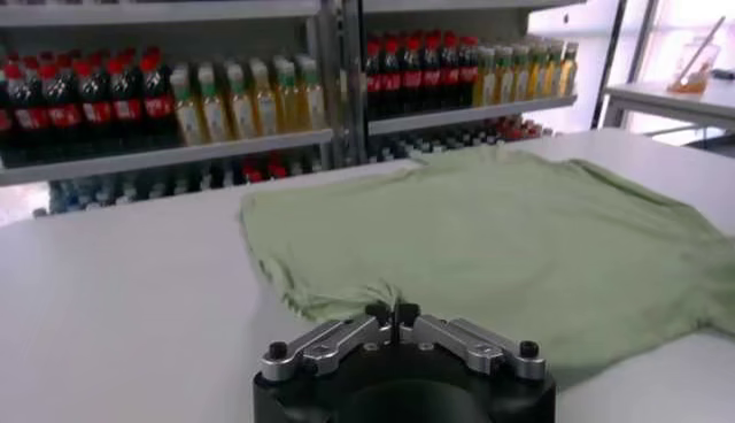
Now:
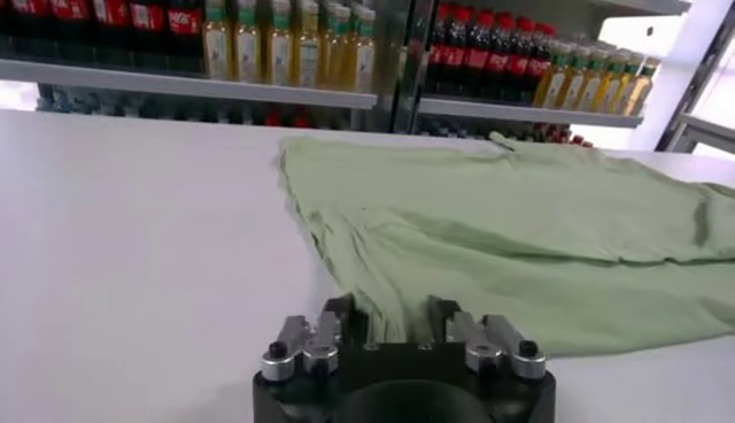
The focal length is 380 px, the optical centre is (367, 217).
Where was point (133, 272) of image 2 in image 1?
[150, 310]
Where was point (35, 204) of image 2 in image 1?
[81, 280]
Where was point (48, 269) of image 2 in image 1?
[100, 317]
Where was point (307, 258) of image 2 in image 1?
[258, 280]
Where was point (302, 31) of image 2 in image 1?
[257, 91]
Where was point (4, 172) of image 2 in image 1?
[56, 264]
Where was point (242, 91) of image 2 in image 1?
[216, 151]
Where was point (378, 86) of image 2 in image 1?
[331, 121]
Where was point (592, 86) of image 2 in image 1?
[522, 79]
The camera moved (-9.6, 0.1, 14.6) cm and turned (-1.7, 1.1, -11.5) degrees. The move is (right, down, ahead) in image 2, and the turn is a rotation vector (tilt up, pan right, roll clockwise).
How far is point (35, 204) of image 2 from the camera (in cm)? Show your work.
Match in image 1: (81, 280)
Lens distortion: small
With the camera's turn undone = (81, 280) rotated by (1.7, -1.1, 11.5) degrees = (64, 210)
Disparity in x = 64 - 35 = 29 px
Pixels from centre = 64 - 367 = -303 px
Depth = (focal length * move right - pixels from centre * move ahead) / disparity = (380 * (-9.6) - (-303) * 14.6) / 29 = (-3648 - (-4423.8)) / 29 = 775.8 / 29 = 26.8 cm
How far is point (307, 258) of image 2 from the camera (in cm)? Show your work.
Match in image 1: (258, 280)
Lens distortion: small
With the camera's turn undone = (258, 280) rotated by (1.7, -1.1, 11.5) degrees = (241, 245)
Disparity in x = 241 - 307 = -66 px
Pixels from centre = 241 - 367 = -126 px
Depth = (focal length * move right - pixels from centre * move ahead) / disparity = (380 * (-9.6) - (-126) * 14.6) / (-66) = (-3648 - (-1839.6)) / (-66) = -1808.4 / (-66) = 27.4 cm
